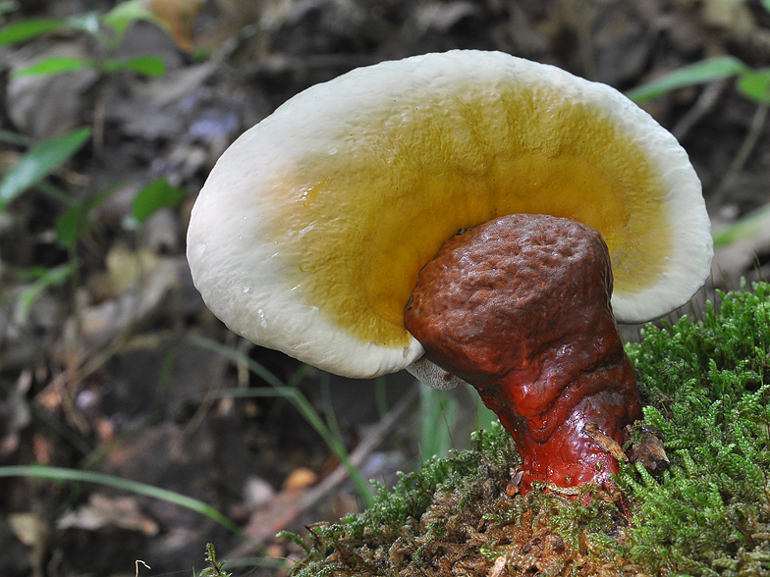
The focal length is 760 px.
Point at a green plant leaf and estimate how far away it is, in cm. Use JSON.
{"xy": [690, 77], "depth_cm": 25.8}
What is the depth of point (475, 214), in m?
0.14
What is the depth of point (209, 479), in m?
0.28
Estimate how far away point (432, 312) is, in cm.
12.8
